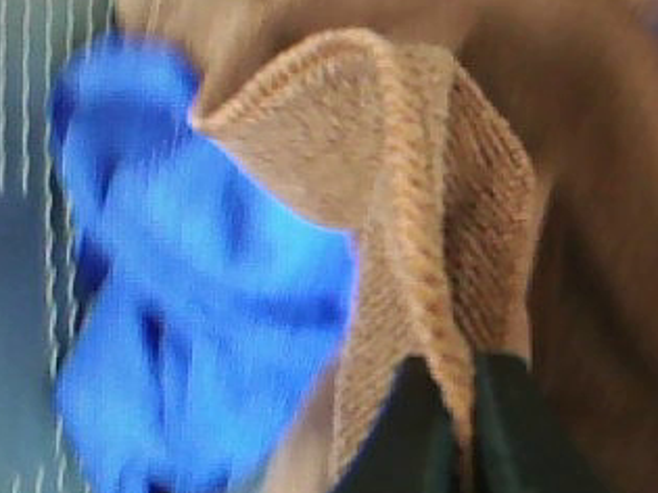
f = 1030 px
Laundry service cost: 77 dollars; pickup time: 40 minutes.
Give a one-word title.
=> Fabrics
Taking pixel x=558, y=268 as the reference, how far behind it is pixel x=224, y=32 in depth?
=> Approximately 0.046 metres.
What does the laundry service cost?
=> The laundry service costs 77 dollars.
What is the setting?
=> It is a blurry close-up of bunched fabrics, with a grey-green striped surface at the left edge.
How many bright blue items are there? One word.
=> One
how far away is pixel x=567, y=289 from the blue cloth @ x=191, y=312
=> I'd say 0.102 metres.
